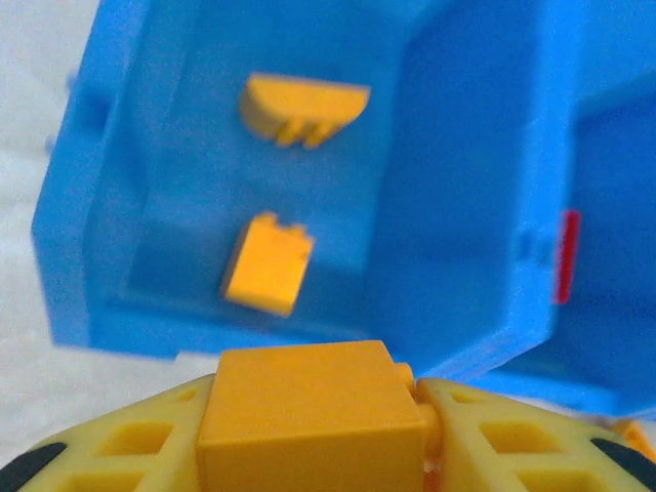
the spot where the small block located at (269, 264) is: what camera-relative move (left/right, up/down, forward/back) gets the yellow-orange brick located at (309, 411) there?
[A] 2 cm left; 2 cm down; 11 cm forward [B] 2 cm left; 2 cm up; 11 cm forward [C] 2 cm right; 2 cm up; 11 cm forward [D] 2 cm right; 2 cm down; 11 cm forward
[B]
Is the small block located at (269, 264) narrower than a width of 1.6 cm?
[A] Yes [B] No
[B]
